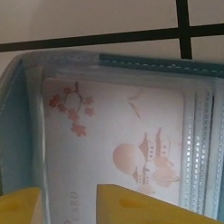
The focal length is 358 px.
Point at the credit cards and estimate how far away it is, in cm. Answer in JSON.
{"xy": [120, 151], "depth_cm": 13.9}
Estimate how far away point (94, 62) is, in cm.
14.5
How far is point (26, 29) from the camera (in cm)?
15.9
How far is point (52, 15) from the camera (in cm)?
15.1
